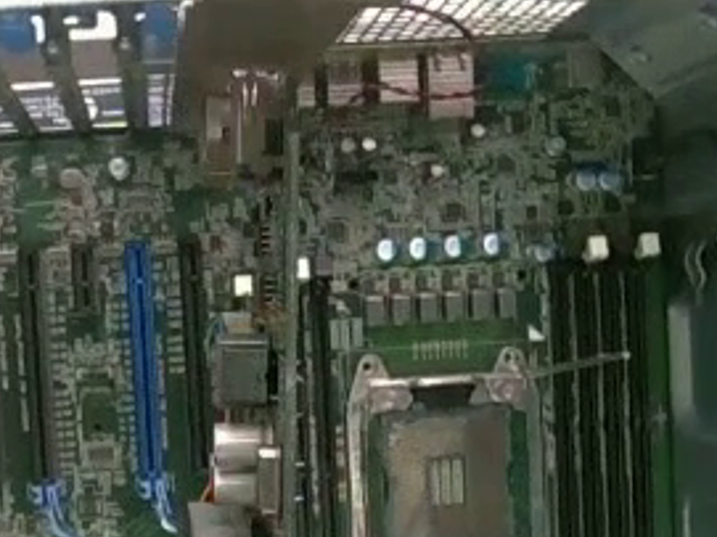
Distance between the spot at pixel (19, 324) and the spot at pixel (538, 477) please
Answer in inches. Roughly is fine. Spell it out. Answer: eight inches
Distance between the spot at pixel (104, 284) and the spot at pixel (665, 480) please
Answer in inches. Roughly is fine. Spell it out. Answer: nine inches
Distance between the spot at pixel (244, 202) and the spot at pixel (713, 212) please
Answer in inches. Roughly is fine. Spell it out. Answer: seven inches
